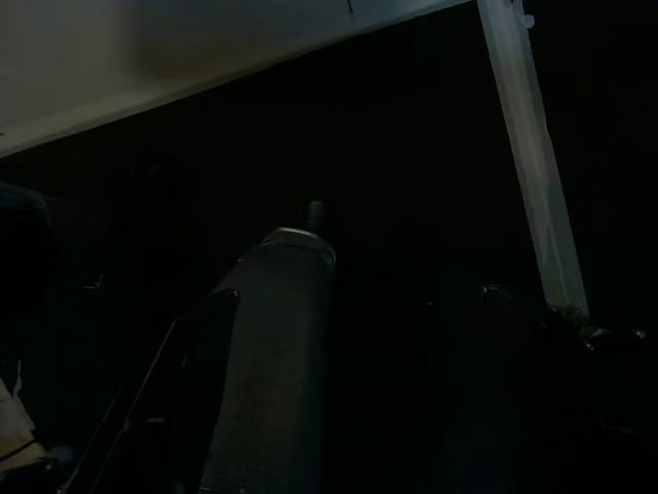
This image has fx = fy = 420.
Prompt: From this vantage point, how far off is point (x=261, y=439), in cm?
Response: approx. 9.7 centimeters

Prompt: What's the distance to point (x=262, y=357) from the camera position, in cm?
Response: approx. 11.9 centimeters

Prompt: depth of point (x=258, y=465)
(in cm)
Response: approx. 9.0 centimeters

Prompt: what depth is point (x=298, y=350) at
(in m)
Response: approx. 0.132 meters

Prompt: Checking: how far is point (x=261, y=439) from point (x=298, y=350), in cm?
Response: approx. 3.8 centimeters

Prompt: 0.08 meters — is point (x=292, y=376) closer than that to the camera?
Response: no

